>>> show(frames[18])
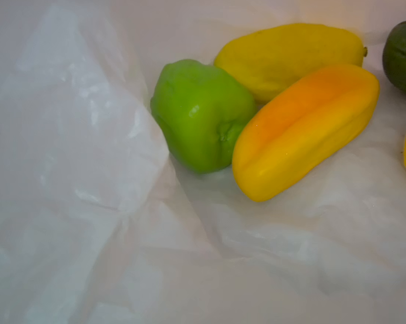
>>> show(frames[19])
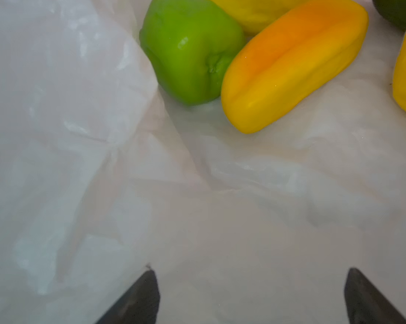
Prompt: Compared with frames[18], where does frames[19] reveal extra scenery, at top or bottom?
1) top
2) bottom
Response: 2

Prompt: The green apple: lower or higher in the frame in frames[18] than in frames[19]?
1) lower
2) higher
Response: 1

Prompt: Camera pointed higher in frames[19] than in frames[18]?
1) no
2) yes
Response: 1

